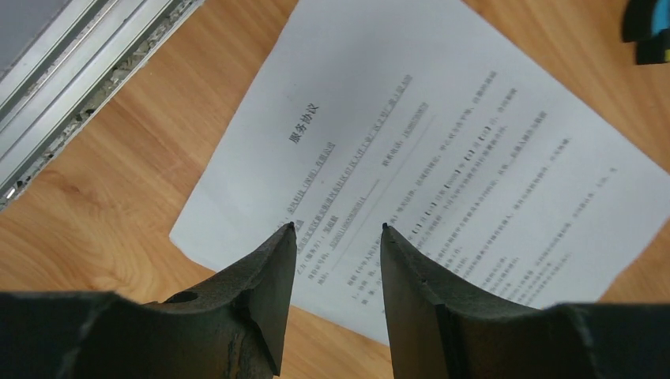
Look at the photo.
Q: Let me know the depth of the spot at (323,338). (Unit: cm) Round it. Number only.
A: 24
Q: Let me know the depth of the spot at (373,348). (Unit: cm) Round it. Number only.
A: 25
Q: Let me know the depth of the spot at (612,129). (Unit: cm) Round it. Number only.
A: 22
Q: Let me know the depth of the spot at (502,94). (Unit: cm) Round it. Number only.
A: 21
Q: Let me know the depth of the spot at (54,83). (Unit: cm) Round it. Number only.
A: 18
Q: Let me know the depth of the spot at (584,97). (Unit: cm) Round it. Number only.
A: 21
